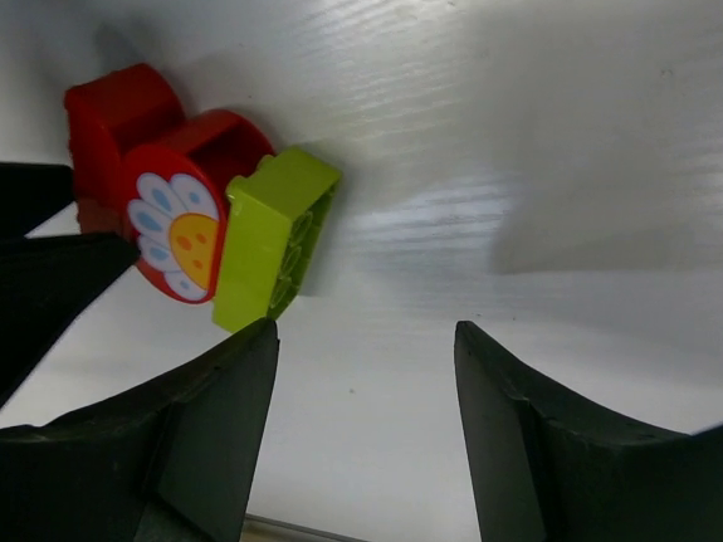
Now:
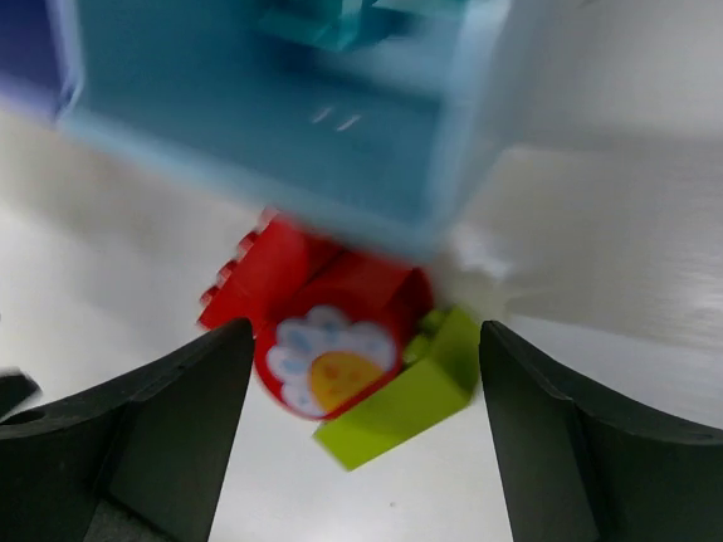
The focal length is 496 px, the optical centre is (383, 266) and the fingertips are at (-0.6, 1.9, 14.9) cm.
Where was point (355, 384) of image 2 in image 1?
[206, 246]
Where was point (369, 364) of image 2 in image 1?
[204, 218]
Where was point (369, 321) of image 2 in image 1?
[181, 173]
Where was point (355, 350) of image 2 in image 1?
[188, 208]
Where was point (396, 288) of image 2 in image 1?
[206, 137]
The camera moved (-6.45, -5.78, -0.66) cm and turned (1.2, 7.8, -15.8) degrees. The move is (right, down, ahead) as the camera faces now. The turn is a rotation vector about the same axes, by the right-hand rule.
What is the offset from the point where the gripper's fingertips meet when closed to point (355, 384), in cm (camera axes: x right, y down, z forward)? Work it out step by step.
Match in image 1: (206, 246)
Lens distortion: small
Without the rotation = (206, 246) rotated by (-1.2, -7.8, 15.8) degrees = (138, 196)
Shift in x = 138 − 355 = -217 px
Pixels from centre = 138 − 383 = -245 px
Depth = (focal length × move right − pixels from centre × move ahead) ÷ shift = (496 × (-6.45) − (-245) × (-0.66)) ÷ (-217) = (-3199.2 − 161.7) ÷ (-217) = -3360.9 ÷ (-217) = 15.5 cm
Right of the camera = (x − centre x) × depth ÷ focal length = (355 − 383) × 15.5 ÷ 496 = -0.9 cm
Down from the camera = (y − centre y) × depth ÷ focal length = (384 − 266) × 15.5 ÷ 496 = 3.7 cm
Offset = (right, down, depth) − fingertips = (-0.9, 3.7, 15.5) − (-0.6, 1.9, 14.9) = (-0.3, 1.8, 0.6) cm
Between the fingers? maybe
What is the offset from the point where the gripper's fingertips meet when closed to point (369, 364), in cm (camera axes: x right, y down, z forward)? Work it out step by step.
Match in image 1: (204, 218)
Lens distortion: small
Without the rotation = (204, 218) rotated by (-1.2, -7.8, 15.8) degrees = (145, 167)
Shift in x = 145 − 369 = -224 px
Pixels from centre = 145 − 383 = -238 px
Depth = (focal length × move right − pixels from centre × move ahead) ÷ shift = (496 × (-6.45) − (-238) × (-0.66)) ÷ (-224) = (-3199.2 − 157.08) ÷ (-224) = -3356.28 ÷ (-224) = 15.0 cm
Right of the camera = (x − centre x) × depth ÷ focal length = (369 − 383) × 15.0 ÷ 496 = -0.4 cm
Down from the camera = (y − centre y) × depth ÷ focal length = (364 − 266) × 15.0 ÷ 496 = 3.0 cm
Offset = (right, down, depth) − fingertips = (-0.4, 3.0, 15.0) − (-0.6, 1.9, 14.9) = (0.2, 1.1, 0.1) cm
Between the fingers? yes
